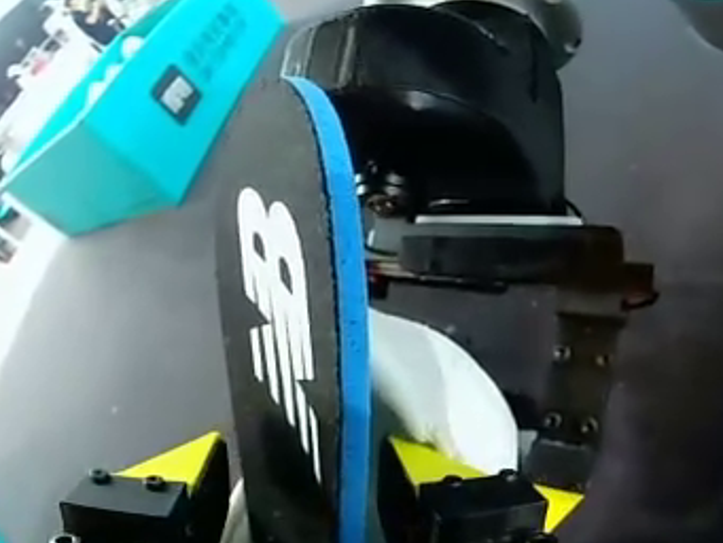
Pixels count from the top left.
the surface at (26, 533) vs the surface at (113, 488), which is further away
A. the surface at (113, 488)
B. the surface at (26, 533)
B. the surface at (26, 533)
Tell me if the surface at (439, 185) is beyond 60 millimeters from the camera.
A. No
B. Yes
B. Yes
Between the surface at (522, 111) and the surface at (560, 196), which is nearer the lens?
A. the surface at (522, 111)
B. the surface at (560, 196)
A. the surface at (522, 111)
Please tell me the depth of the surface at (179, 433) as seen from the camera.
A. 160 millimeters
B. 267 millimeters
B. 267 millimeters
